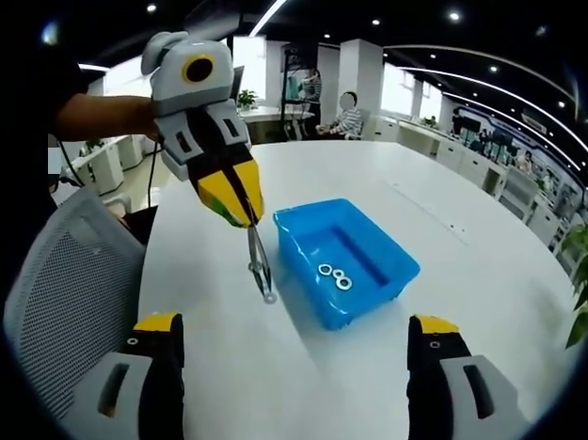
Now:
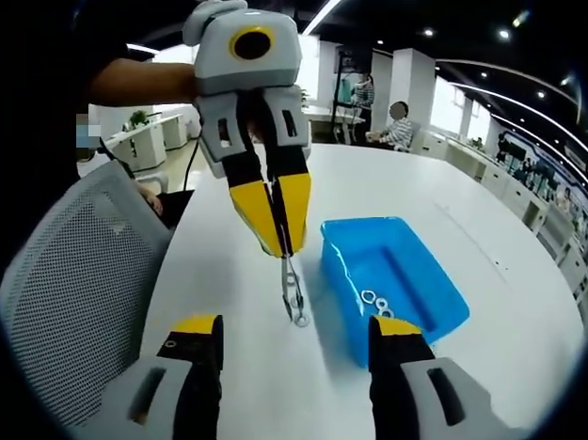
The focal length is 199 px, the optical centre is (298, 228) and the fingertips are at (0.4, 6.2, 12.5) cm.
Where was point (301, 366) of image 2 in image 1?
[276, 336]
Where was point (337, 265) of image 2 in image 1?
[293, 248]
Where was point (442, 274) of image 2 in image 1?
[389, 240]
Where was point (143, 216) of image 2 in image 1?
[117, 234]
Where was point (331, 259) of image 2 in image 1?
[287, 245]
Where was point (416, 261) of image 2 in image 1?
[363, 233]
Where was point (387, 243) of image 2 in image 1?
[335, 221]
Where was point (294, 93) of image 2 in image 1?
[230, 105]
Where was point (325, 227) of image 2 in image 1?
[278, 217]
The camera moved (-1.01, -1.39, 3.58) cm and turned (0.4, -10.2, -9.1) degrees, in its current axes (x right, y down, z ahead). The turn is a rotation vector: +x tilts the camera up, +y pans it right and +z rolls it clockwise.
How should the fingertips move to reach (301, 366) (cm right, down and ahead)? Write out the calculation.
In image 1: (276, 336)
Lens distortion: too large to triangulate
Depth ≈ 14.8 cm
Right of the camera ≈ 0.3 cm
Down from the camera ≈ 12.4 cm
From the fingertips = (right, down, depth) - fingertips = (0.3, 12.4, 14.8) - (0.4, 6.2, 12.5) = (-0.1, 6.2, 2.3) cm
Would closing now pinch that exact spot? no
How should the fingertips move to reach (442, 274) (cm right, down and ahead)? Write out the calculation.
In image 1: (389, 240)
Lens distortion: too large to triangulate
Depth ≈ 17.4 cm
Right of the camera ≈ 16.0 cm
Down from the camera ≈ 5.0 cm
From the fingertips = (right, down, depth) - fingertips = (16.0, 5.0, 17.4) - (0.4, 6.2, 12.5) = (15.6, -1.2, 4.9) cm
Would closing now pinch that exact spot? no
